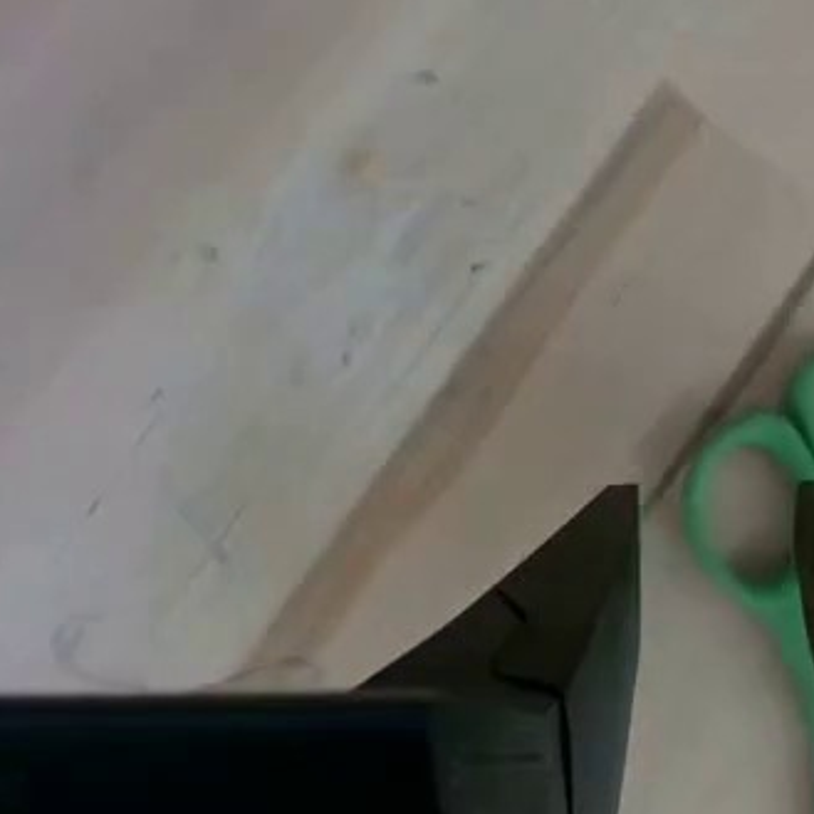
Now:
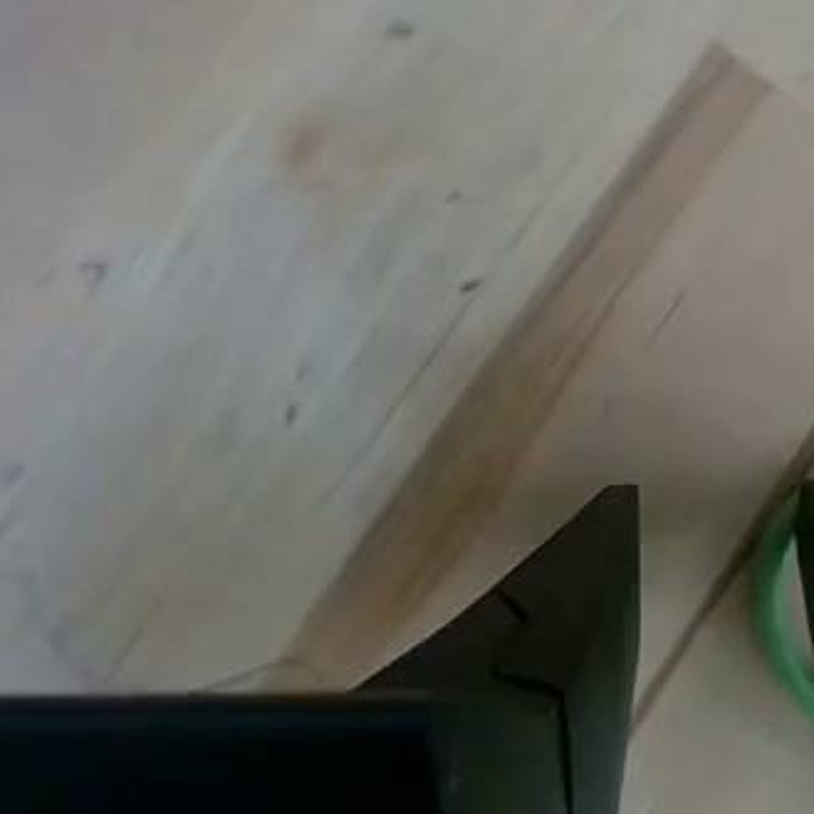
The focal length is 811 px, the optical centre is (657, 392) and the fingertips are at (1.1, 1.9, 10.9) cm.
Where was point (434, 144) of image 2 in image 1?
[451, 160]
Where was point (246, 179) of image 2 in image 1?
[313, 186]
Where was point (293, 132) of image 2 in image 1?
[347, 151]
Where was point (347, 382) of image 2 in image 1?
[386, 336]
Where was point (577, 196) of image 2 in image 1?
[556, 202]
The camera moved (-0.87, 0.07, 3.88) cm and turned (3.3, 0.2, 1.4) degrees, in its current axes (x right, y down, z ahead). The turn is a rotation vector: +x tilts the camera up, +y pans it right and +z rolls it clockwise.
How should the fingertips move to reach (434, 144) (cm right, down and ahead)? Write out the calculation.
In image 1: (451, 160)
Lens distortion: small
Corrected for the turn = (451, 160) rotated by (-3.3, -0.2, -1.4) degrees = (446, 215)
Disparity in y = 215 - 144 = 71 px
Pixels from centre = 215 - 392 = -177 px
Depth = (focal length * move down - pixels from centre * move ahead) / disparity = (811 * 0.07 - (-177) * 3.88) / 71 = (56.77 - (-686.76)) / 71 = 743.53 / 71 = 10.5 cm
Right of the camera = (x - centre x) * depth / focal length = (434 - 657) * 10.5 / 811 = -2.9 cm
Down from the camera = (y - centre y) * depth / focal length = (144 - 392) * 10.5 / 811 = -3.2 cm
From the fingertips = (right, down, depth) - fingertips = (-2.9, -3.2, 10.5) - (1.1, 1.9, 10.9) = (-4.0, -5.1, -0.4) cm
Between the fingers? no
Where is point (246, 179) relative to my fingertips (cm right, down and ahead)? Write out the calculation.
In image 1: (313, 186)
Lens distortion: small
Corrected for the turn = (313, 186) rotated by (-3.3, -0.2, -1.4) degrees = (310, 243)
Disparity in x = 310 - 246 = 64 px
Pixels from centre = 310 - 657 = -347 px
Depth = (focal length * move right - pixels from centre * move ahead) / disparity = (811 * (-0.87) - (-347) * 3.88) / 64 = (-705.57 - (-1346.36)) / 64 = 640.79 / 64 = 10.0 cm
Right of the camera = (x - centre x) * depth / focal length = (246 - 657) * 10.0 / 811 = -5.1 cm
Down from the camera = (y - centre y) * depth / focal length = (179 - 392) * 10.0 / 811 = -2.6 cm
From the fingertips = (right, down, depth) - fingertips = (-5.1, -2.6, 10.0) - (1.1, 1.9, 10.9) = (-6.2, -4.5, -0.9) cm
Between the fingers? no
